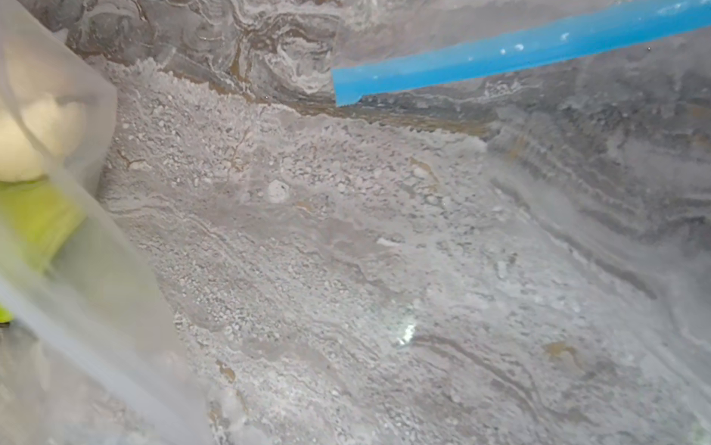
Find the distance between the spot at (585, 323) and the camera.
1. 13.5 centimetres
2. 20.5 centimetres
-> 2.
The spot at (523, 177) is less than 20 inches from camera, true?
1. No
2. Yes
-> 2.
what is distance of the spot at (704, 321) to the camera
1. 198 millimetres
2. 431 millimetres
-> 1.
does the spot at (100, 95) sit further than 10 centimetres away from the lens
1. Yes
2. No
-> 1.
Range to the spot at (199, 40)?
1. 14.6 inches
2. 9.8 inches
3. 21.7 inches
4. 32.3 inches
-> 2.
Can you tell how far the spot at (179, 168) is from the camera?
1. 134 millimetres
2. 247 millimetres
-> 2.
